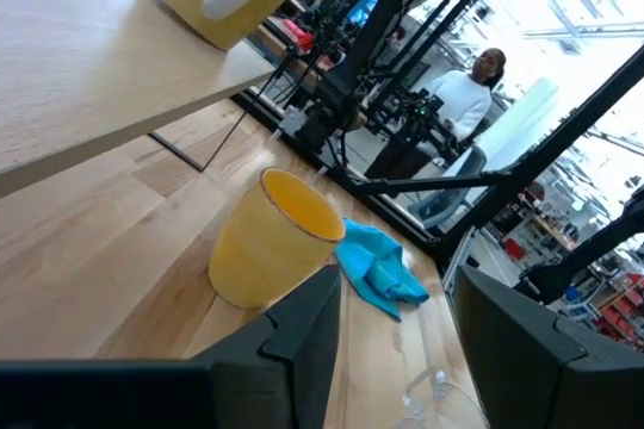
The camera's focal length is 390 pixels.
The arm's lateral step to align the jaws with the yellow mug @ x=283, y=232 is 7.6 cm left.
The approach-axis offset between the TCP and the yellow mug @ x=283, y=232 is 17.6 cm.
